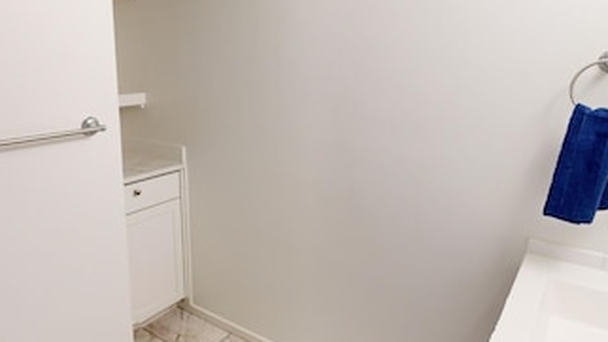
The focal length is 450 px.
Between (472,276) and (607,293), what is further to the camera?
(472,276)

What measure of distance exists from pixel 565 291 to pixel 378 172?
69cm

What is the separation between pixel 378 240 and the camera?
1818mm

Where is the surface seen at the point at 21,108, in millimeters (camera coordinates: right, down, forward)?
(-808, -178, 1194)

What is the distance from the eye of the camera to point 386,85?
65.8 inches

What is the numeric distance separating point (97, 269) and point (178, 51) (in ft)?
3.61

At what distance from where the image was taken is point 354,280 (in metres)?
1.91

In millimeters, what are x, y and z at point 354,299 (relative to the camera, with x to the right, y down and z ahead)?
(196, 540, 1936)

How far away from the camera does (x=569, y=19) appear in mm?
1357

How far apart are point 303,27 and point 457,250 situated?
102 centimetres

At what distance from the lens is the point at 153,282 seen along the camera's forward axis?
7.23 ft

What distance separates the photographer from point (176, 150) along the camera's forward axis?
2249 millimetres

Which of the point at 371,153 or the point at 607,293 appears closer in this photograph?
the point at 607,293

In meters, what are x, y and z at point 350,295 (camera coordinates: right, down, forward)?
(0.18, 0.53, 1.94)

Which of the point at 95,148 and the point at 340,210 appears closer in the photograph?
the point at 95,148

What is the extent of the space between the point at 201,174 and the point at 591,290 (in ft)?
5.30

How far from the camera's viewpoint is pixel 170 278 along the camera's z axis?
7.59 feet

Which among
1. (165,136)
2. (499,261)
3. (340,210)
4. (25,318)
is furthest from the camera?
(165,136)

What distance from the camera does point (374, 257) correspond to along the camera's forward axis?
1.84 metres

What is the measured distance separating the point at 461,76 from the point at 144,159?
1571 mm

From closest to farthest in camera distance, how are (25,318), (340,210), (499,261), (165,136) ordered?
(25,318) → (499,261) → (340,210) → (165,136)

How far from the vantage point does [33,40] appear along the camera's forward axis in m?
1.19

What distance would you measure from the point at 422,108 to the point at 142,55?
1436 millimetres
